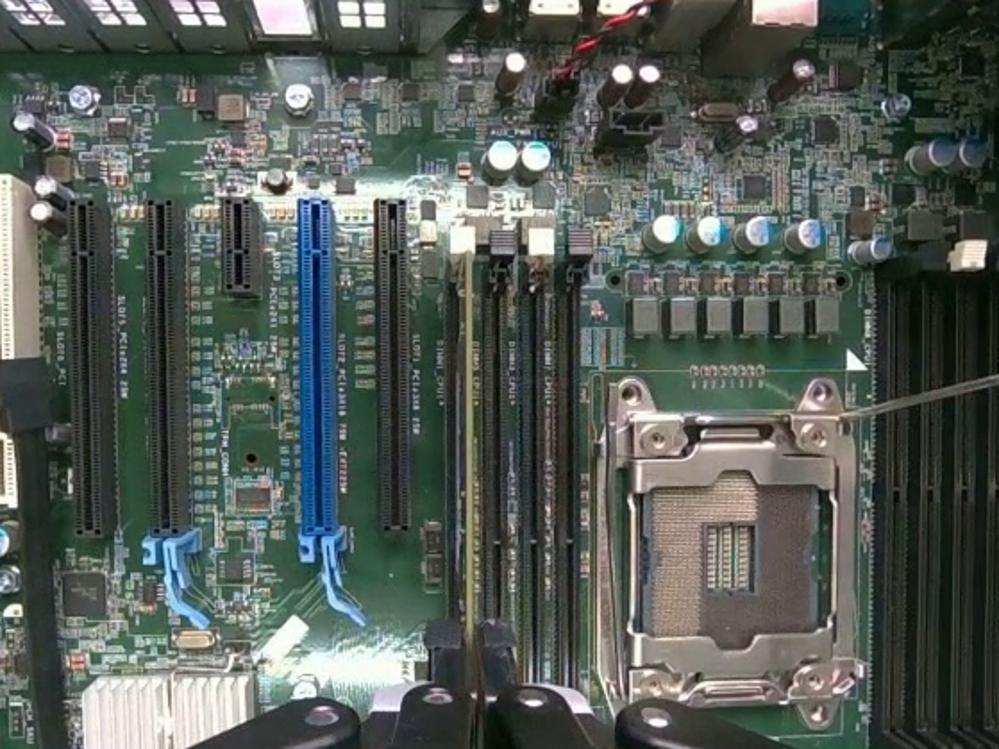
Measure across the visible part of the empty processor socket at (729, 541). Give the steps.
Real size ≈ 8.3 cm
Endpoints: (727, 705), (731, 414)
Apparent size = √((731 − 727)² + (705 − 414)²) = 291 px
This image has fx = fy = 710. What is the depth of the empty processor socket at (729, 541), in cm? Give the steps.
Depth = focal length × real size / apparent size = 710 × 8.3 / 291 = 20.3 cm
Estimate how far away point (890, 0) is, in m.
0.195
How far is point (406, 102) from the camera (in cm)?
19.6
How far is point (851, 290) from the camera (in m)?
0.202
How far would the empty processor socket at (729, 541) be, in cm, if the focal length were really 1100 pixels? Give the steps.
Depth = focal length × real size / apparent size = 1100 × 8.3 / 291 = 31.4 cm
